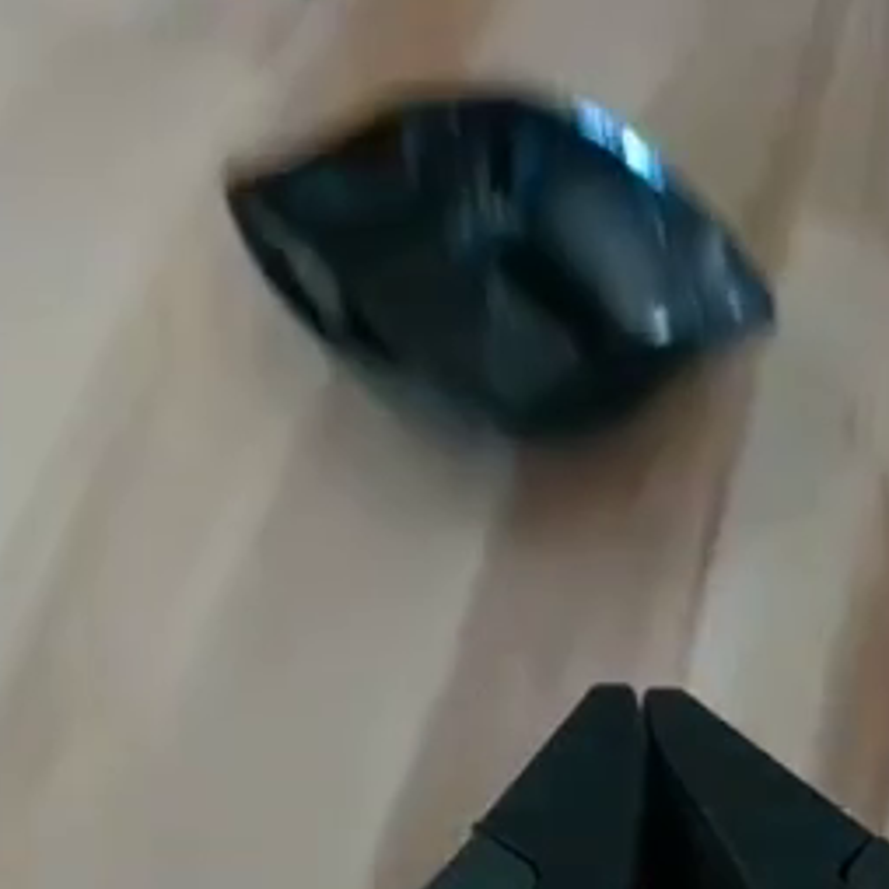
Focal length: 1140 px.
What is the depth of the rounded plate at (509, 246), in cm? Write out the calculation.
Physical size ≈ 8.1 cm
Edges: (404, 103), (607, 425)
Apparent size = √((607 − 404)² + (425 − 103)²) = 381 px
Distance = focal length × physical size ÷ apparent size = 1140 × 8.1 ÷ 381 = 24.2 cm
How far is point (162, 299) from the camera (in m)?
0.239
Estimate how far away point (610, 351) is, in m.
0.224
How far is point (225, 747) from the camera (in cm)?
20.0
